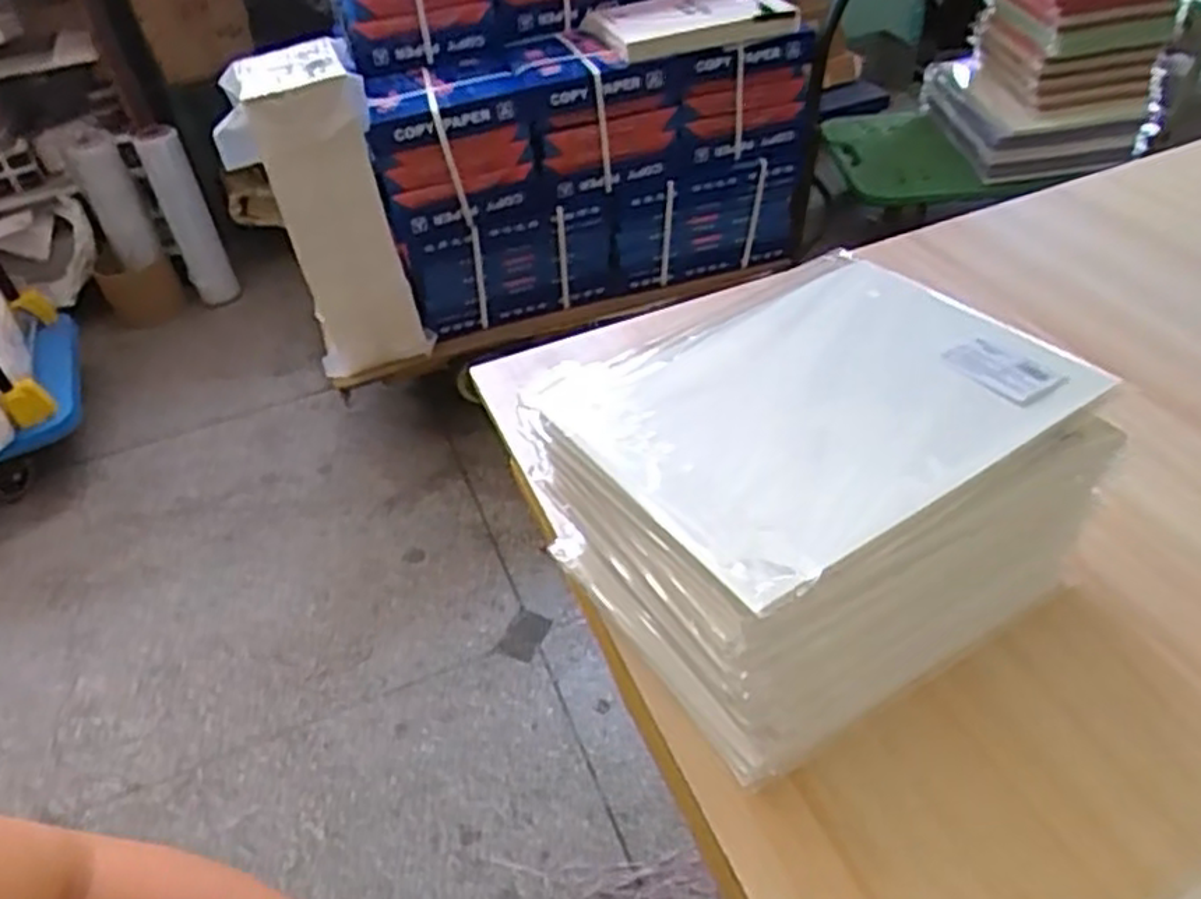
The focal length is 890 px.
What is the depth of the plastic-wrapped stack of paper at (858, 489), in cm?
54.0
